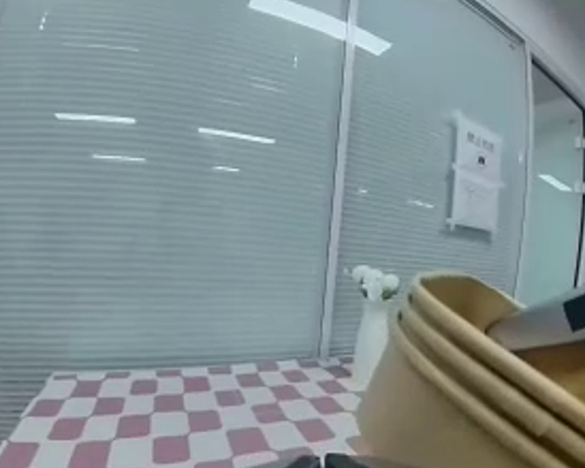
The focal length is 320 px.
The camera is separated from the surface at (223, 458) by 44cm.
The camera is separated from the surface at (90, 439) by 44cm.
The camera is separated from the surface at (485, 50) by 131cm.
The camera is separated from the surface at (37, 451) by 38cm.
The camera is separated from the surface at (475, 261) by 127cm.
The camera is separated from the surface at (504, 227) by 135cm.
